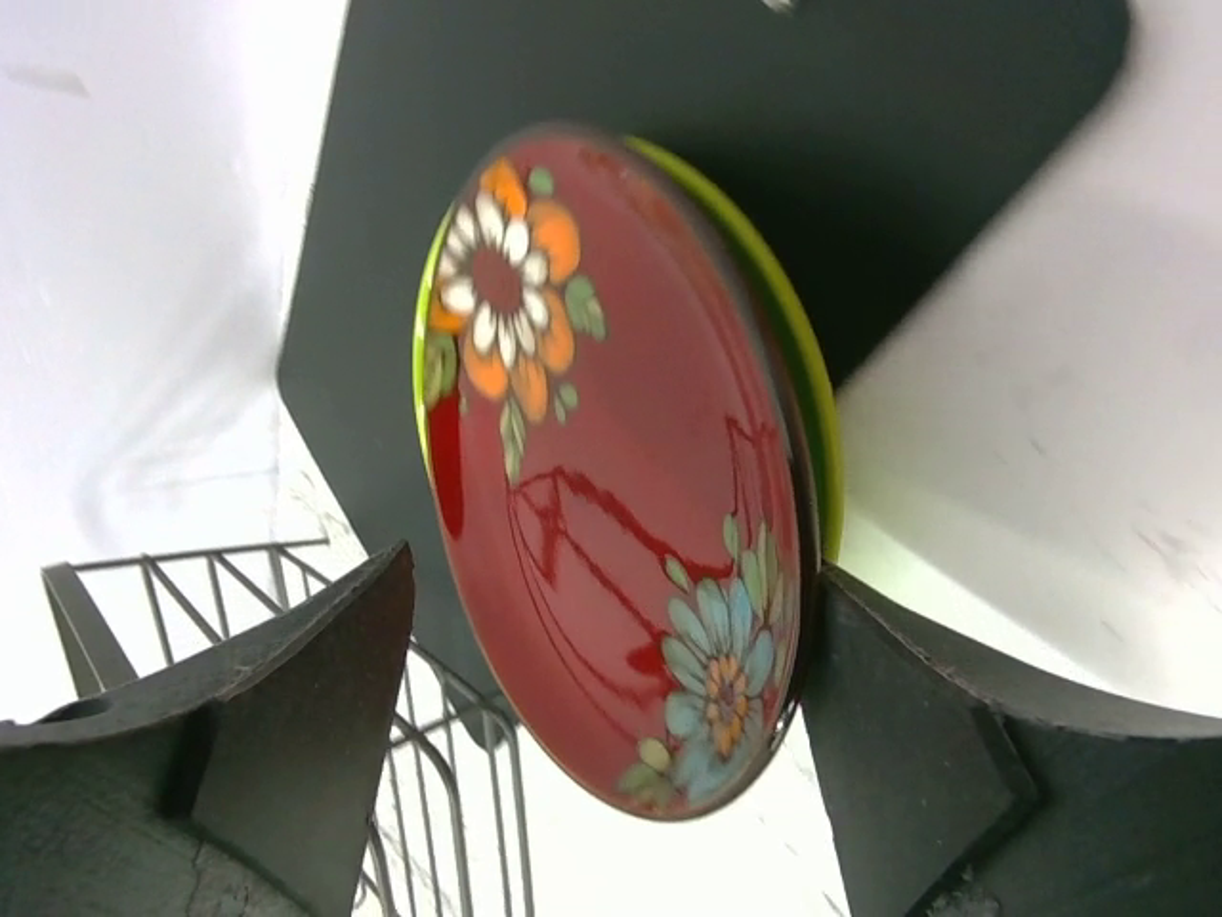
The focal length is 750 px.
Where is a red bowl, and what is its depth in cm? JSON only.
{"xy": [617, 440], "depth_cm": 15.7}
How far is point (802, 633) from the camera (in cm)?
13.0
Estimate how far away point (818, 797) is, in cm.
18.8
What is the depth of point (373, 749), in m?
0.120
